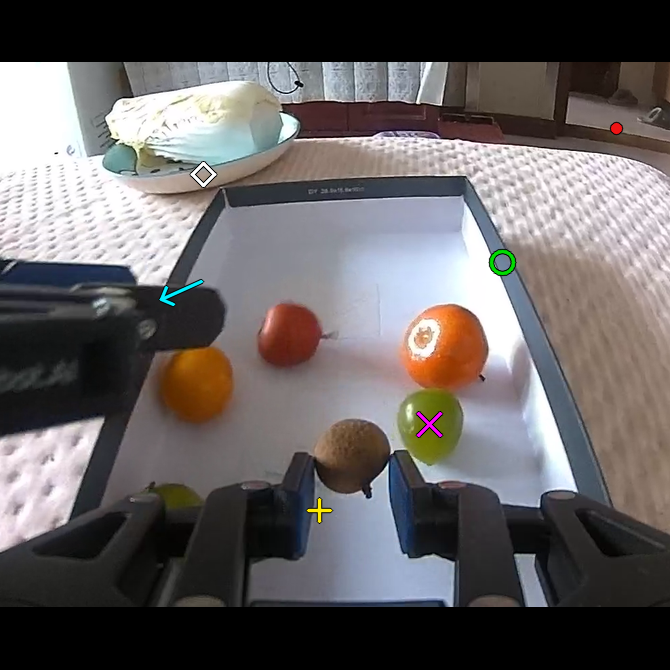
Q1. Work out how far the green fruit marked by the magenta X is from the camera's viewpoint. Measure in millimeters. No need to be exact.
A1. The green fruit marked by the magenta X sits 190mm from the camera.

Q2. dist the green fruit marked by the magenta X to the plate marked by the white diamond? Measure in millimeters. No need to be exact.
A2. The 3D distance between the green fruit marked by the magenta X and the plate marked by the white diamond comes to 317mm.

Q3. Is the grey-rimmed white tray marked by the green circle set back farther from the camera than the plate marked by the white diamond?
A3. No.

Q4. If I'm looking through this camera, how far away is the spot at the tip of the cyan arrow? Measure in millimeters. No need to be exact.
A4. Measured from the camera, the spot at the tip of the cyan arrow is 132mm away.

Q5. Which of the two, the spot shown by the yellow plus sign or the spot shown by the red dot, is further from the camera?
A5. Given the spot shown by the yellow plus sign and the spot shown by the red dot, the farther one from the lens is the spot shown by the red dot.

